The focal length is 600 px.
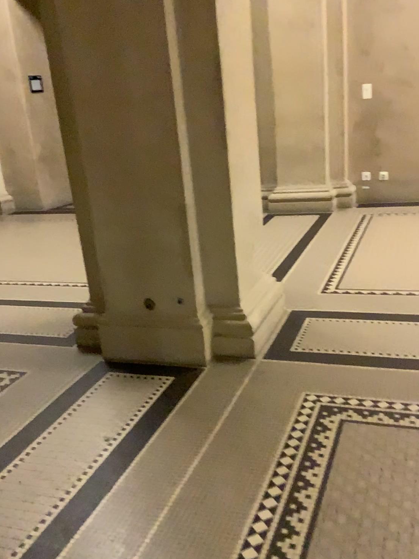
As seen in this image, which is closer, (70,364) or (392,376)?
(392,376)

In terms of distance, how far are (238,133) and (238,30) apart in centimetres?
50

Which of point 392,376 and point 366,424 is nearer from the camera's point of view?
point 366,424

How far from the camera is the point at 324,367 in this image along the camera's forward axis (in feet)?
9.76

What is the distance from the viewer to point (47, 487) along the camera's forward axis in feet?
7.35

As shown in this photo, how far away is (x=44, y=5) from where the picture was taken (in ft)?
10.2

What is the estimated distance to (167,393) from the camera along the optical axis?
286 centimetres

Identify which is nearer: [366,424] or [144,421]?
[366,424]

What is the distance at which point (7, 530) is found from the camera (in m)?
2.03

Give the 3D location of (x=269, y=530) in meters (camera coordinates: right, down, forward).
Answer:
(0.19, 0.81, 1.91)

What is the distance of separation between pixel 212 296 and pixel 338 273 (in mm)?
1460

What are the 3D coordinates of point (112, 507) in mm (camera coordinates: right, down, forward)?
(-339, 801, 2102)

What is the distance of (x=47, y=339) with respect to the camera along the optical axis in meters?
3.71

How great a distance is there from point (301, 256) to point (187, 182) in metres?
2.02

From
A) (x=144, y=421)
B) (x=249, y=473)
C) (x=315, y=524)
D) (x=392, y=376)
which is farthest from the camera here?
(x=392, y=376)

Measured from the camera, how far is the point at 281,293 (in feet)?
12.1

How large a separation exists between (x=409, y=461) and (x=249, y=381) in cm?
91

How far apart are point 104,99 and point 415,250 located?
279 centimetres

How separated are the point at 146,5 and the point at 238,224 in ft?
3.64

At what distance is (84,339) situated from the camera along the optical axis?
3479 millimetres

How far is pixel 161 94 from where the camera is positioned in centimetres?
281

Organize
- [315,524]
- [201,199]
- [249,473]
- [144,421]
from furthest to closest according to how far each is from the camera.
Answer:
[201,199] → [144,421] → [249,473] → [315,524]

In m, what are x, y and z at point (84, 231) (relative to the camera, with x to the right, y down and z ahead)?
(-0.66, -0.25, 3.19)
